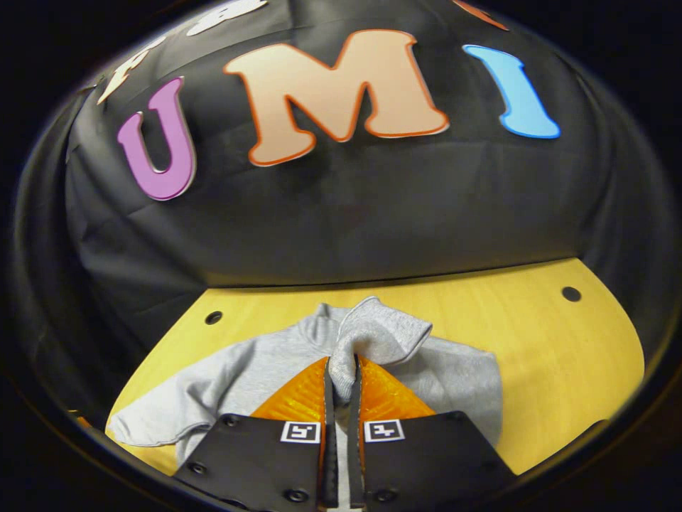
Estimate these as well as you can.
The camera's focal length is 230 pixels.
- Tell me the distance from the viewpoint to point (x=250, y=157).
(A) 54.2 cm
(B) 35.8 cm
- B
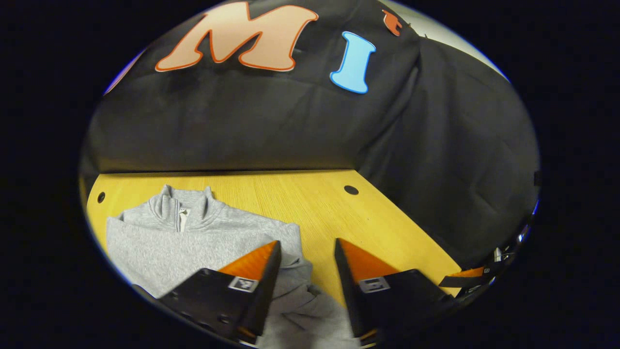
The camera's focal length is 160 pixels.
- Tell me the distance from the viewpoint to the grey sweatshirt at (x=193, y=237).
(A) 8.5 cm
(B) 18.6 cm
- B
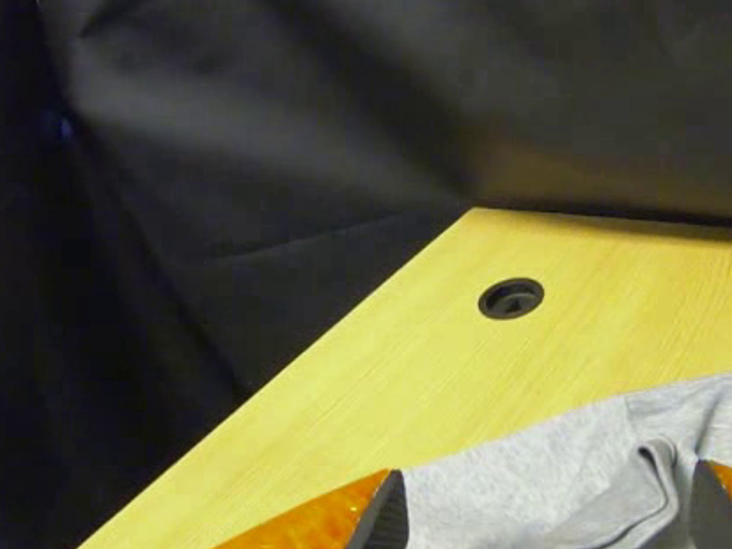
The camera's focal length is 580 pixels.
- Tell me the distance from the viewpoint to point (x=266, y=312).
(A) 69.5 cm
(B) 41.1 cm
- A
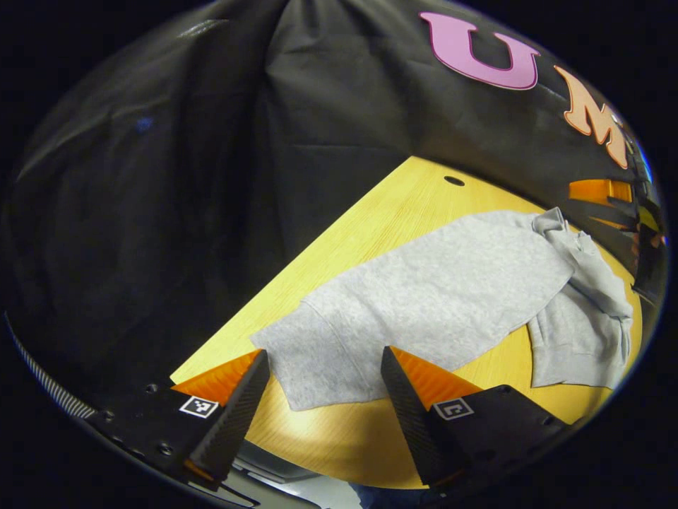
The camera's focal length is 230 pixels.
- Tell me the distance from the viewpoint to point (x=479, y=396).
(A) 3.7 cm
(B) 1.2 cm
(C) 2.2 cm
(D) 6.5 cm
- D
